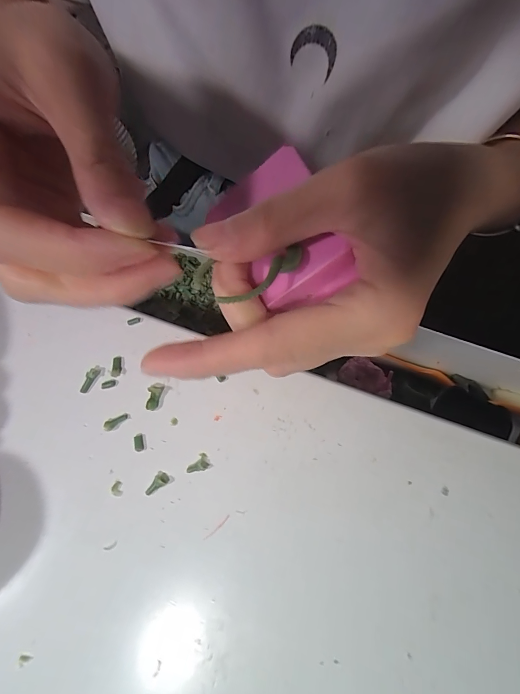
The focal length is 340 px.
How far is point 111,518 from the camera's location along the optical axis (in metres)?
0.15

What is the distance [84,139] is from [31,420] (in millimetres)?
133

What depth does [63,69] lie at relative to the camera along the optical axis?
0.10 metres

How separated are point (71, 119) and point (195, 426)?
12.9 cm

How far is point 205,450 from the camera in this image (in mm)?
165

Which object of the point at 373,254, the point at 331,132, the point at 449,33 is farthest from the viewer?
the point at 331,132

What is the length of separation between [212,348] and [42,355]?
12.3 centimetres

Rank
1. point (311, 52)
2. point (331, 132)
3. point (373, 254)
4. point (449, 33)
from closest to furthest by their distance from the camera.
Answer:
1. point (373, 254)
2. point (449, 33)
3. point (311, 52)
4. point (331, 132)

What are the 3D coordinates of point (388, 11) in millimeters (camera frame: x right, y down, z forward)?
(54, -141, 143)

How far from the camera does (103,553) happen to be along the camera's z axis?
0.494 ft

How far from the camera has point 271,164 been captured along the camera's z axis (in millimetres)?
151

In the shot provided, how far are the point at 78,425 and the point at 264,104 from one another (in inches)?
7.73

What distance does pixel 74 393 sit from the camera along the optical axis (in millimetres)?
173

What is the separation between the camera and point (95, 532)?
0.15 m

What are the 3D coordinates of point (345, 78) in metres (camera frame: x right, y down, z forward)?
(0.042, -0.130, 0.165)

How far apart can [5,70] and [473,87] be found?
206mm

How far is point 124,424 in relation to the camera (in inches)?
6.62

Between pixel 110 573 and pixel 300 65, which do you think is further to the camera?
pixel 300 65

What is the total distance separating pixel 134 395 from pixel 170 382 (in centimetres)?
1.9

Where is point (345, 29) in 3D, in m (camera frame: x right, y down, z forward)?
(0.039, -0.144, 0.154)

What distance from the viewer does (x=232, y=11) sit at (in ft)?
0.51

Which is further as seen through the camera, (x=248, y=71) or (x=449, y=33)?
(x=248, y=71)

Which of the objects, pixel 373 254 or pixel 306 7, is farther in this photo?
pixel 306 7
